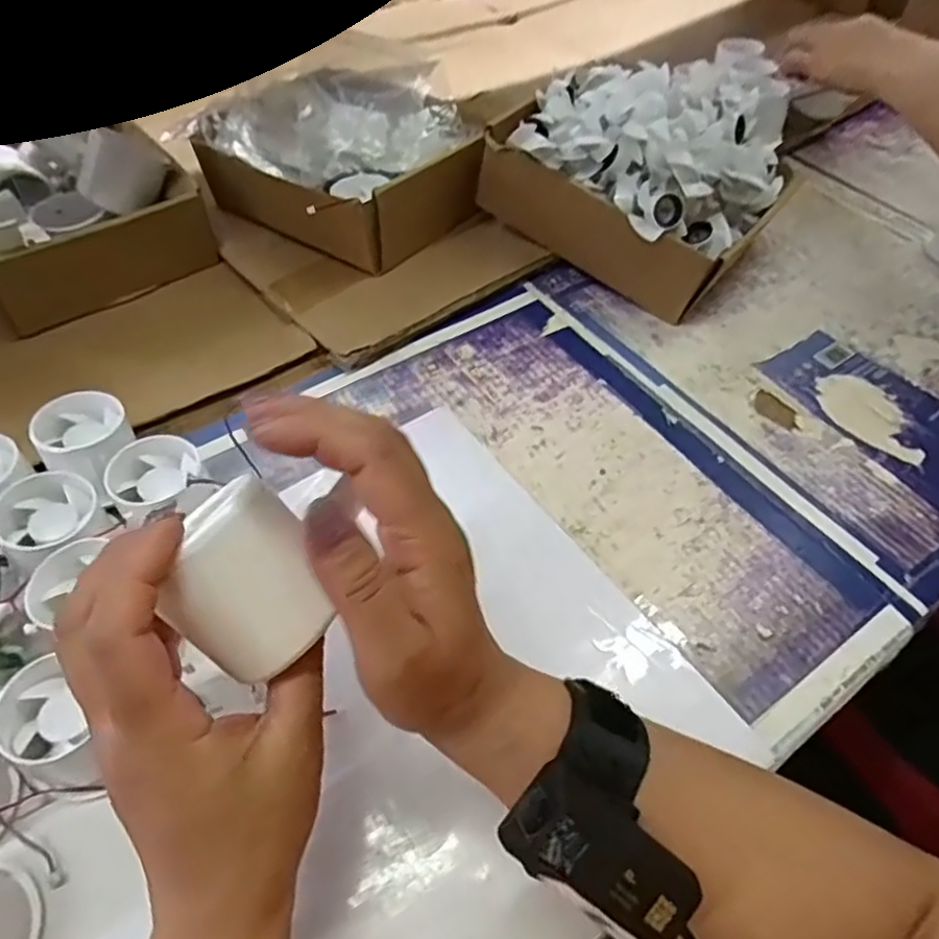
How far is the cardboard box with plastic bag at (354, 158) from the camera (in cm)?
58.9
